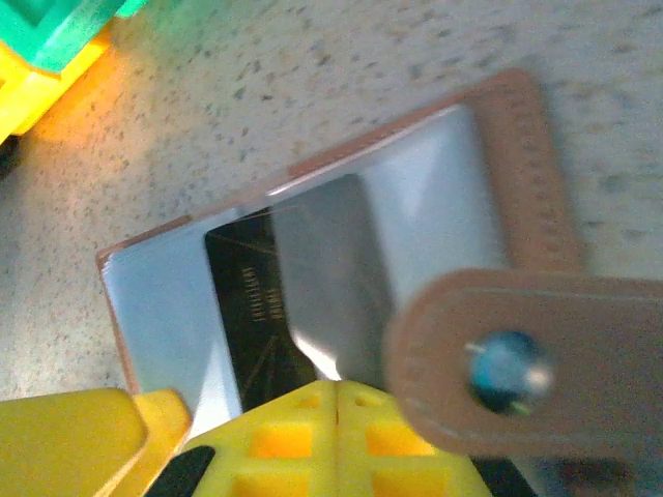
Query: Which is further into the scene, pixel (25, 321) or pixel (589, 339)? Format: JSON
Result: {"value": "pixel (25, 321)"}
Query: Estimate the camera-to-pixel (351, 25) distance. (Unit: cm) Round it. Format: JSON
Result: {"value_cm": 10}
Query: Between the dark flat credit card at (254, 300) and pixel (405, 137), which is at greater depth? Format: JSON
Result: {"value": "dark flat credit card at (254, 300)"}
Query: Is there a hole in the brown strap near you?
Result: Yes, the strap has a round hole near its end.
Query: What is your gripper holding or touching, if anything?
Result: Can't tell for sure; its fingers overlap the clear-windowed holder
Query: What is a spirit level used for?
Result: It is used to check whether a surface is perfectly horizontal or vertical.
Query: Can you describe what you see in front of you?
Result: I see a brown, stitched holder with a clear window on a speckled pale surface, with a dark and greyish card-like piece showing inside. A brown strap with a hole is close to the camera, and my yellow gripper fingers are at the bottom. Part of something bright green and yellow shows in the top left corner.
